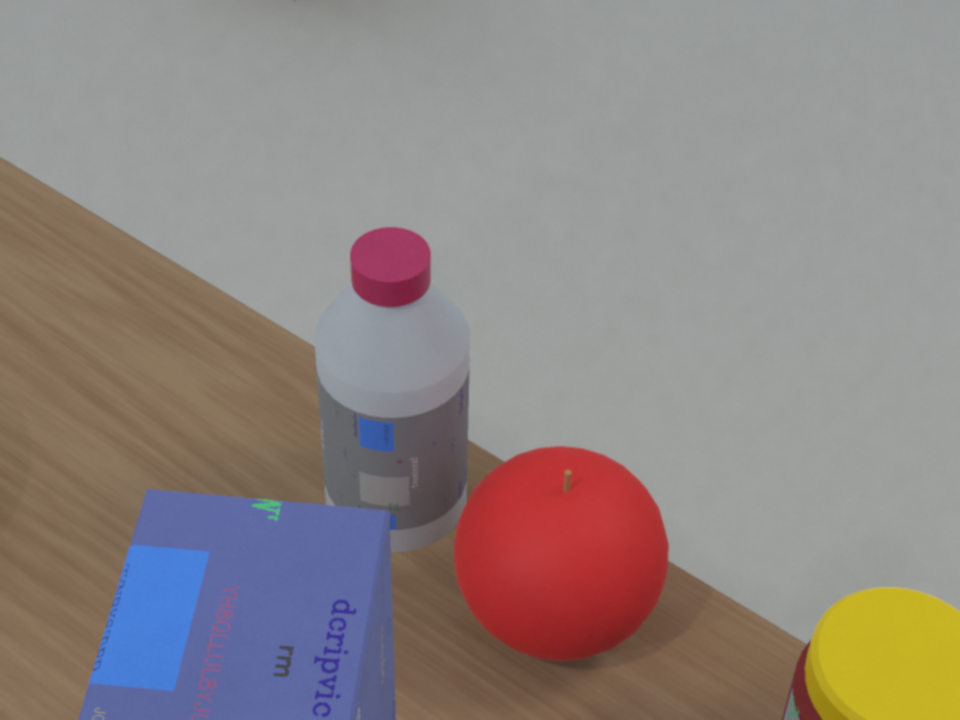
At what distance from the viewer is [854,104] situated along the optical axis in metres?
2.25

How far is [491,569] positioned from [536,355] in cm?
128.7

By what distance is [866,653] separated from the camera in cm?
52.2

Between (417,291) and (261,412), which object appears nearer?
(417,291)

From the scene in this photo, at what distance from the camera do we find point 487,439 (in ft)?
6.04

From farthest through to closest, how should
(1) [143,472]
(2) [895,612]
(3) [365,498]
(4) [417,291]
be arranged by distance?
(1) [143,472]
(3) [365,498]
(4) [417,291]
(2) [895,612]

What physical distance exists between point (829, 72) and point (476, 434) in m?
0.80

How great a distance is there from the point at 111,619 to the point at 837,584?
1425mm

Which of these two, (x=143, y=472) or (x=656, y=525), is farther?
(x=143, y=472)

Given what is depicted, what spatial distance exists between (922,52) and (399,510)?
181.0 centimetres

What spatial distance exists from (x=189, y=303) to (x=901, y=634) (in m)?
0.41

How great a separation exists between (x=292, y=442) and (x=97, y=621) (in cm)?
12.0

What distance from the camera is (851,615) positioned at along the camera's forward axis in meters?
0.53

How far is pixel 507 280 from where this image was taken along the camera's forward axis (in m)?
2.01

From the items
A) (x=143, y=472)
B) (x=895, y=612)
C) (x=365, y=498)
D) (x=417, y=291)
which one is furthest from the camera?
(x=143, y=472)

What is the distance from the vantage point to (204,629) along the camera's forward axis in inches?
14.55

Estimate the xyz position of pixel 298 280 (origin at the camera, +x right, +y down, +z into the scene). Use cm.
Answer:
(-21.0, -9.2, 200.3)

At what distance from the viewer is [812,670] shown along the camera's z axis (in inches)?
20.54

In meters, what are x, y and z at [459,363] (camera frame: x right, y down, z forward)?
(-0.008, 0.001, 0.662)

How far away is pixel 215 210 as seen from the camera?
2.08 meters

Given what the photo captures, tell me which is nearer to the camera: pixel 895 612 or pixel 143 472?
pixel 895 612

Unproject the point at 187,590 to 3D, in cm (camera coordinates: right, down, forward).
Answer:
(-6.4, 5.0, 37.7)

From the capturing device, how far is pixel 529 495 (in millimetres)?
648
